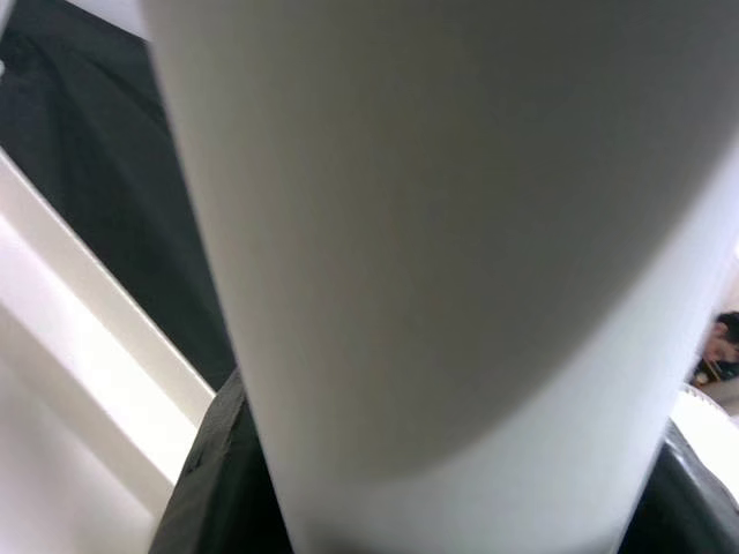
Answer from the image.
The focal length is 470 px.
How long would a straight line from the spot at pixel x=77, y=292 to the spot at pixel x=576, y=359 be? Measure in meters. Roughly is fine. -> Somewhere around 0.27 m.
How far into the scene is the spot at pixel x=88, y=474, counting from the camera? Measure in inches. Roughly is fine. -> I'd estimate 8 in.
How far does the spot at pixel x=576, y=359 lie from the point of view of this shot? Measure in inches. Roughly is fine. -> Looks like 2 in.
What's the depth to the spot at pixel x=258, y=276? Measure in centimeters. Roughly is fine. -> Looks like 5 cm.
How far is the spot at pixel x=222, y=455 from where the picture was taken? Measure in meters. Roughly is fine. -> Close to 0.06 m.
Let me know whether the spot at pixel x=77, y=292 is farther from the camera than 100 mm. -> yep
